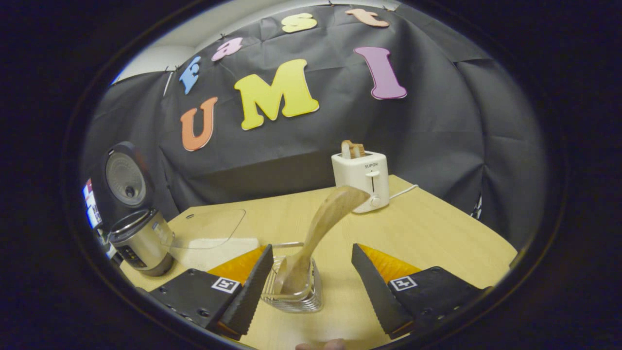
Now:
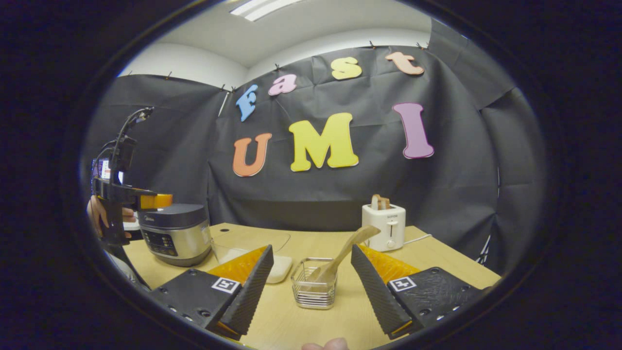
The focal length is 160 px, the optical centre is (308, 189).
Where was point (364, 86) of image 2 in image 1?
[320, 35]
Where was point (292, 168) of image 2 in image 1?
[244, 127]
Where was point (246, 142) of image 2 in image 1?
[191, 113]
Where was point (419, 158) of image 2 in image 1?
[390, 99]
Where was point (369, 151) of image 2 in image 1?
[330, 94]
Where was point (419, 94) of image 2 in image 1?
[384, 42]
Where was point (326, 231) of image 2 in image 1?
[296, 191]
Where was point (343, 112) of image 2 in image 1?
[295, 59]
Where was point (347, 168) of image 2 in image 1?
[306, 116]
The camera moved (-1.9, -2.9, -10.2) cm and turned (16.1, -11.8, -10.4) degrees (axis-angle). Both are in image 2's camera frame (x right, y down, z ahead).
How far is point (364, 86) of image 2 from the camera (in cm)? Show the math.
In image 1: (320, 35)
Lens distortion: too large to triangulate
Depth ≈ 65.3 cm
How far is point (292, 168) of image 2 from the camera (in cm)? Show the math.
In image 1: (244, 127)
Lens distortion: too large to triangulate
Depth ≈ 83.4 cm
